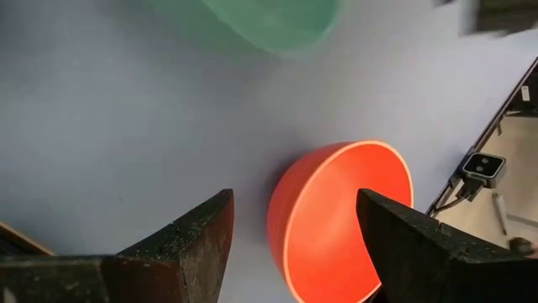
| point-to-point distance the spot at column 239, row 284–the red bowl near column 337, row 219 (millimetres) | 127 |
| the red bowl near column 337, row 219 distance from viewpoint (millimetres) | 309 |
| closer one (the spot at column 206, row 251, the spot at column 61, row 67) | spot at column 206, row 251 |
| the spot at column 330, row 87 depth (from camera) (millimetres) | 277 |
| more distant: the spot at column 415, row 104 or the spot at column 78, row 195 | spot at column 415, row 104 |
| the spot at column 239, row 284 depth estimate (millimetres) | 279 |
